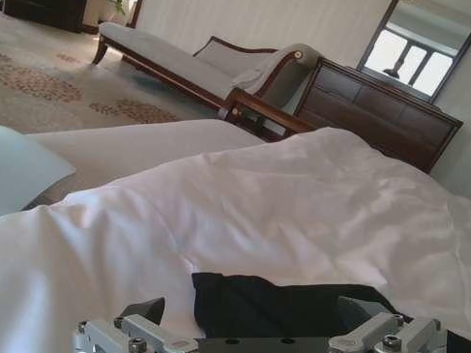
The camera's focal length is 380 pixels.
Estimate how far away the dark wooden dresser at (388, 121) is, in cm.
275.4
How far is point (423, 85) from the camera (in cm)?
298.2
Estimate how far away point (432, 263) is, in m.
0.634
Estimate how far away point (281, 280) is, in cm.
42.5
